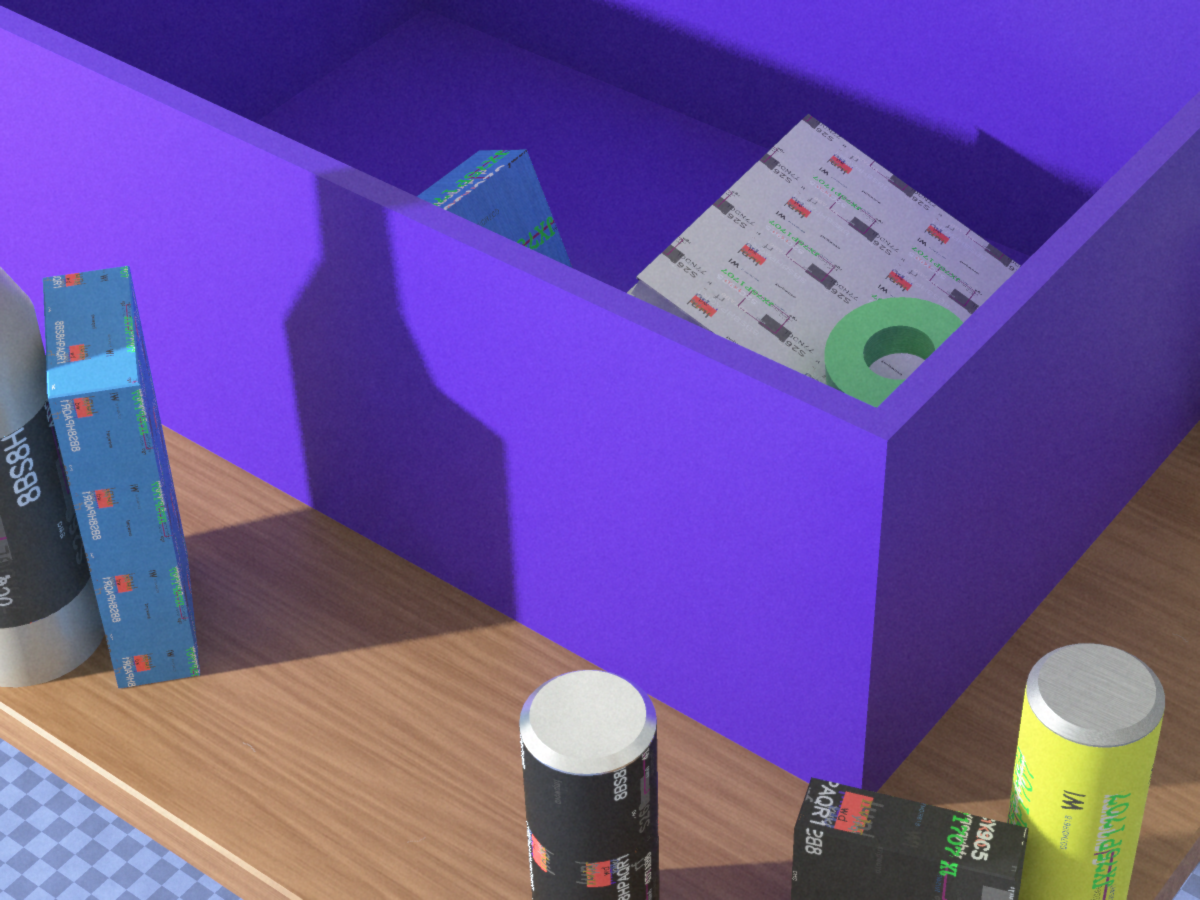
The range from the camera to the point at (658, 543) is 1025 millimeters.
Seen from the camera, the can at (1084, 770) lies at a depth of 909 millimeters.
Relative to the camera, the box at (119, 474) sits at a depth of 1021 millimeters.
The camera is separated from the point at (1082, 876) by 952 millimeters.
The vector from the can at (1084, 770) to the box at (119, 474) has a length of 424 millimeters.
